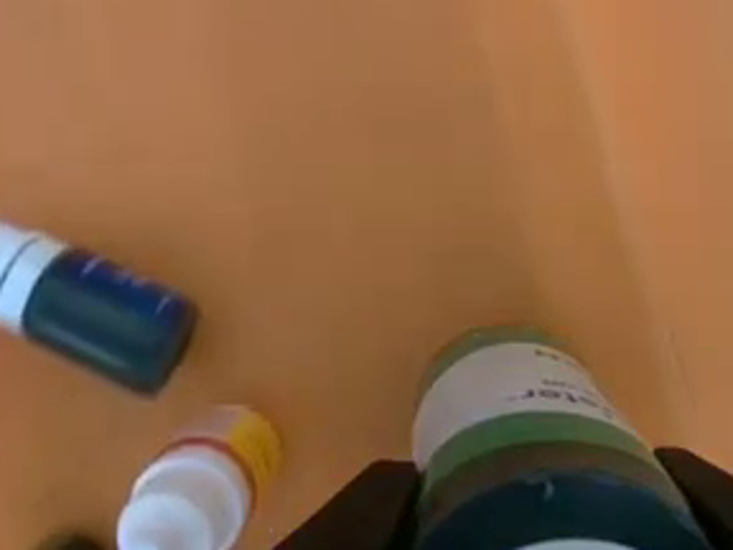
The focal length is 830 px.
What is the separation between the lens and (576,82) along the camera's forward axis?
149 mm

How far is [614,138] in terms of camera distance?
15.0 cm

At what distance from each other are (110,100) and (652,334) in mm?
109

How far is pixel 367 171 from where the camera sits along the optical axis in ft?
0.508

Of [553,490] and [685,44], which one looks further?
[685,44]

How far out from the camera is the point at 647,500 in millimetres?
72

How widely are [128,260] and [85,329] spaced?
0.019 m

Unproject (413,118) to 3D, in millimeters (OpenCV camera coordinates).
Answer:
(9, -28, 153)

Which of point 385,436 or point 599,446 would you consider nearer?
point 599,446

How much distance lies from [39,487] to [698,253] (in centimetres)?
13.6

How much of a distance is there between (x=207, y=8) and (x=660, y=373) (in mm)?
107

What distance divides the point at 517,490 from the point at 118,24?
11.8cm

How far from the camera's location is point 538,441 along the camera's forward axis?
0.274 feet

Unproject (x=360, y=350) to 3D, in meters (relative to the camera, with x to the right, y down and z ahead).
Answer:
(-0.001, 0.014, 0.159)

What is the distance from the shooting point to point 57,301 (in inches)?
5.76

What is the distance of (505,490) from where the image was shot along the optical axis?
0.247ft

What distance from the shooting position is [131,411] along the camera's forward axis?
0.163m

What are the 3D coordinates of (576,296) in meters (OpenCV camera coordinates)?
(0.040, 0.004, 0.154)

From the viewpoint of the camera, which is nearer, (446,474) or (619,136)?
(446,474)

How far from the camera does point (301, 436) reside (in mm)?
161

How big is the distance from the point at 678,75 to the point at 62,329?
11.7 cm
